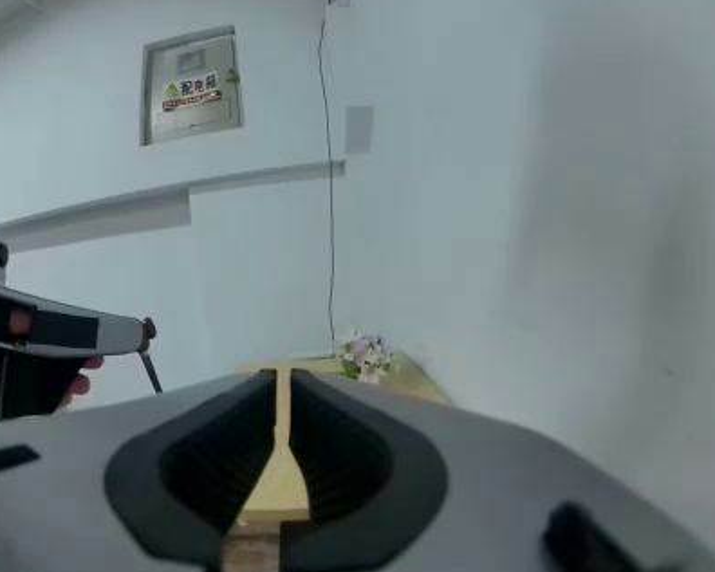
<question>For this image, is pixel (x=239, y=91) less than 0.6 metres away from the camera? (Y/N)</question>
<answer>N</answer>
<question>Say the depth of pixel (x=213, y=388).</question>
<answer>0.083 metres</answer>
<question>Please report how much more distance separates the camera from pixel (x=145, y=56) than from pixel (x=468, y=152).</question>
<answer>0.242 metres</answer>
<question>Depth estimate for pixel (x=325, y=73), please.</question>
<answer>0.917 metres</answer>
